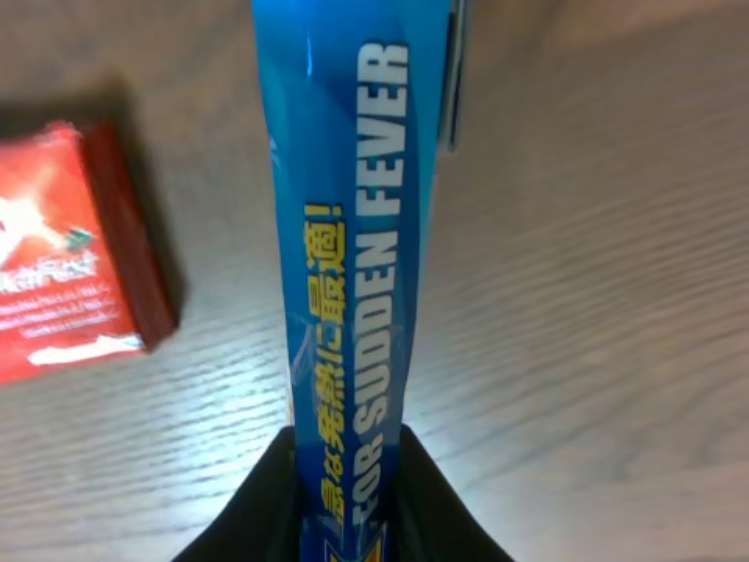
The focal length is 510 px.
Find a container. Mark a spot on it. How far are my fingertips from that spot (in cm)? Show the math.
Where the fingertips would meet: pixel (343, 465), depth ≈ 9.5 cm
Container: pixel (28, 255), depth ≈ 17.0 cm
Forward = object depth − fingertip depth = 17.0 − 9.5 = 7.5 cm
Right of the fingertips ≈ -10.7 cm
Down from the fingertips ≈ -4.3 cm
Total distance = √(forward² + right² + down²) = √(7.5² + (-10.7)² + (-4.3)²) = 13.8 cm
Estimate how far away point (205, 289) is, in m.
0.207
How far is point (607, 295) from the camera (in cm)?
19.9
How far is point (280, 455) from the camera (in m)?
0.079
